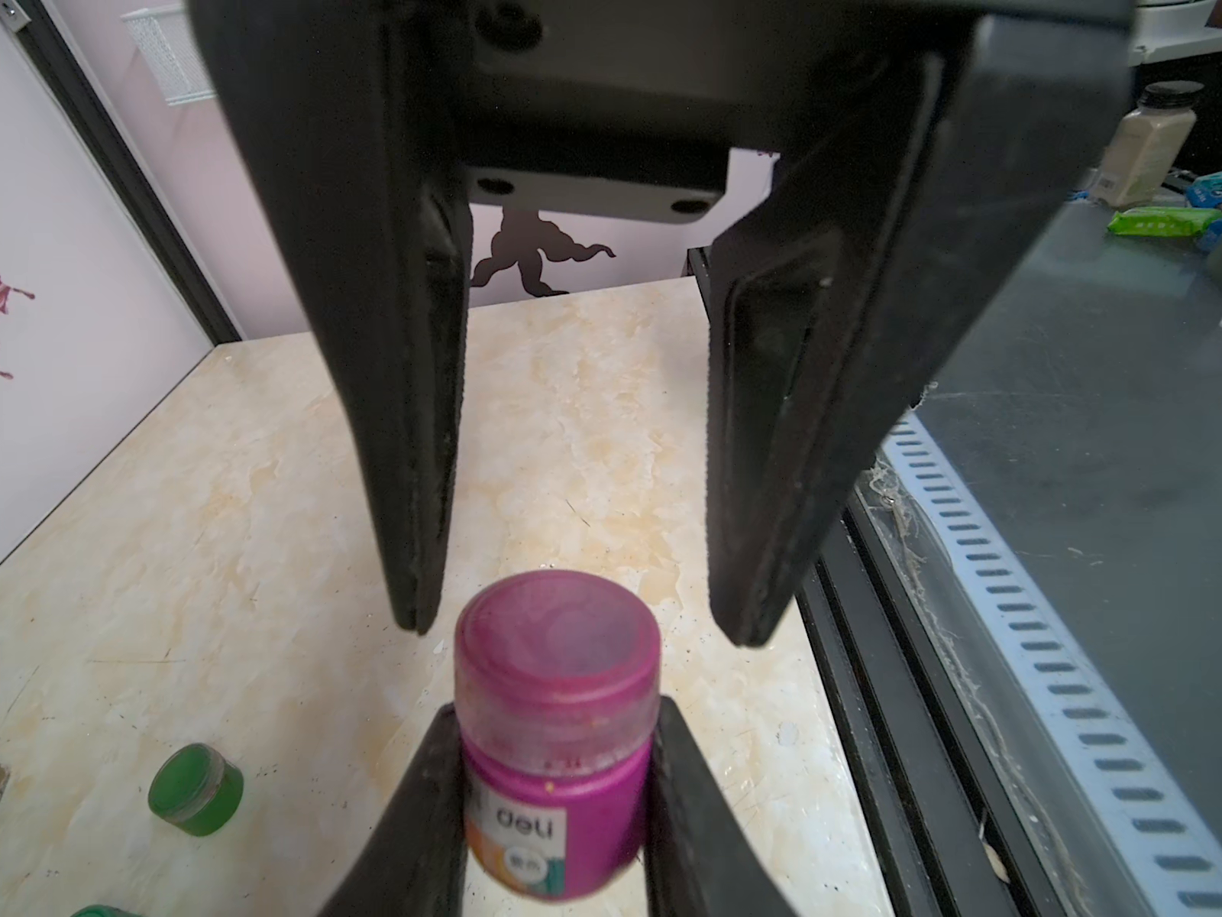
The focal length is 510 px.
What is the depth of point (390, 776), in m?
0.29
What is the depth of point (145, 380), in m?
0.69
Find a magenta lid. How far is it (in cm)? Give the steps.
Location: (554, 632)
Endpoints: (455, 670), (658, 676)
Apparent size = √((658 − 455)² + (676 − 670)²) = 203 px
True size ≈ 3.1 cm
Depth = focal length × true size / apparent size = 510 × 3.1 / 203 = 7.8 cm
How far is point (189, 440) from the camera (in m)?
0.60
